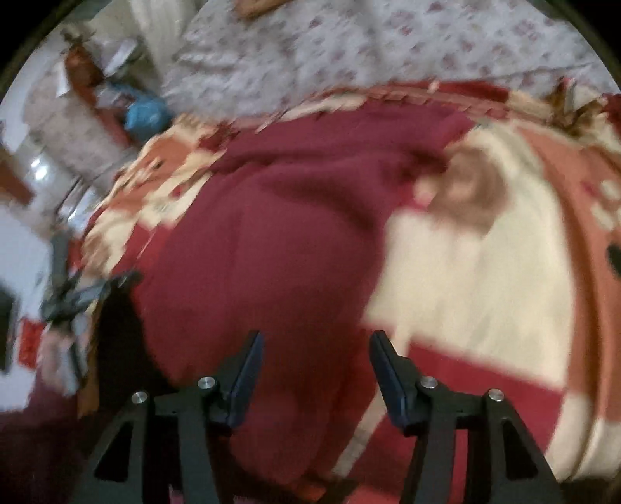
Q: Depth ordering question: point [475, 197] in front of point [447, 348] relative to the camera?
A: Nope.
Q: Depth ordering question: point [286, 144] in front of point [278, 250] relative to the camera?
A: Nope.
Q: Depth ordering question: point [311, 242] in front of point [469, 257] relative to the camera?
A: Nope.
Q: Compute the depth of point [416, 317] in camera coordinates. Round it.
A: 0.13 metres.
